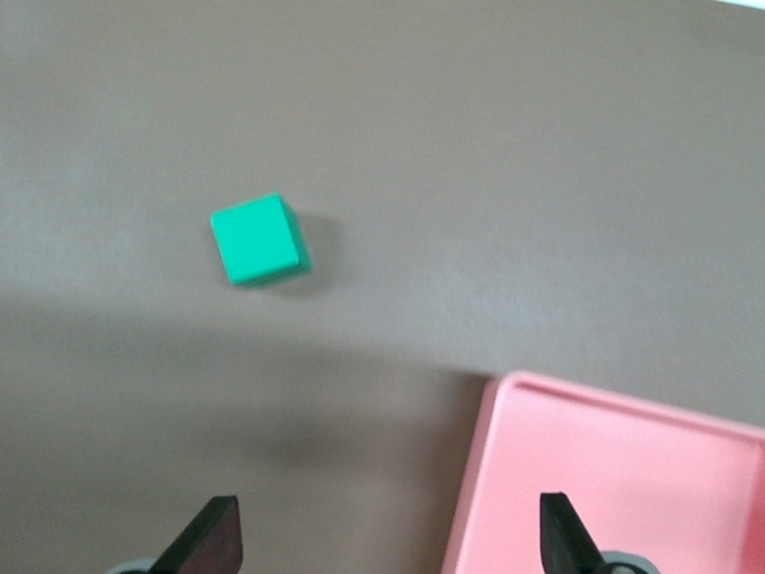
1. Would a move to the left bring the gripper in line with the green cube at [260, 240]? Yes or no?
Yes
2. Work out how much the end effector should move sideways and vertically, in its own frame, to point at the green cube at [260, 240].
Move the gripper 0.096 m to the left and 0.091 m up.
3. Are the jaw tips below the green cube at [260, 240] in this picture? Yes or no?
Yes.
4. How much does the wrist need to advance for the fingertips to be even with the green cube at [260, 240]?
Close to 0.184 m.
